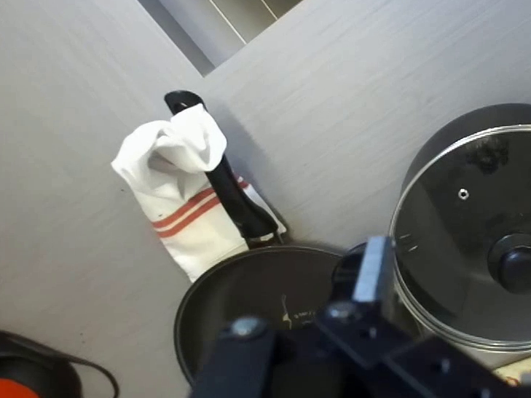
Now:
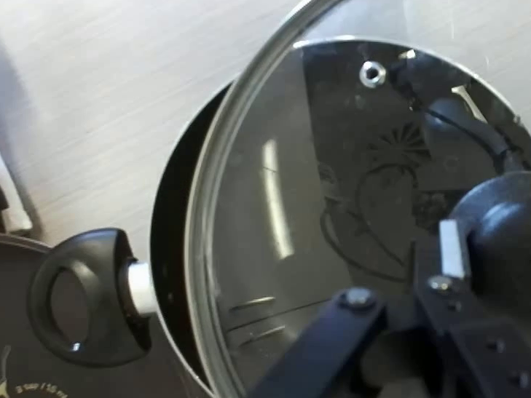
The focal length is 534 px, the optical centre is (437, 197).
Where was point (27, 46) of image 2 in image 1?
[251, 117]
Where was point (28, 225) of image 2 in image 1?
[284, 229]
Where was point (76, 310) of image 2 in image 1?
hidden
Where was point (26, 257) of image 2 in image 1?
[297, 254]
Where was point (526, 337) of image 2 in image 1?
on the gripper
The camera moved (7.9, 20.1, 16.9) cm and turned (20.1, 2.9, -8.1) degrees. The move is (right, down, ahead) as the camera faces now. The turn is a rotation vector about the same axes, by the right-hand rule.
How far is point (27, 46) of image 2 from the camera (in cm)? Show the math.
In image 1: (251, 117)
Lens distortion: small
Without the rotation = (251, 117) rotated by (-20.1, -2.9, 8.1) degrees = (220, 278)
Parallax in y = 278 - 46 = 232 px
Pixels from centre = 278 - 197 = 81 px
Depth = (focal length × move down - pixels from centre × move ahead) / parallax = (534 × 20.1 - 81 × 16.9) / 232 = (10733.4 - 1368.9) / 232 = 9364.5 / 232 = 40.4 cm
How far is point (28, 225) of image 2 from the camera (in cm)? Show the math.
In image 1: (284, 229)
Lens distortion: small
Without the rotation = (284, 229) rotated by (-20.1, -2.9, 8.1) degrees = (223, 404)
Parallax in x = 223 - 28 = 195 px
Pixels from centre = 223 - 437 = -214 px
Depth = (focal length × move right - pixels from centre × move ahead) / parallax = (534 × 7.9 - (-214) × 16.9) / 195 = (4218.6 - (-3616.6)) / 195 = 7835.2 / 195 = 40.2 cm
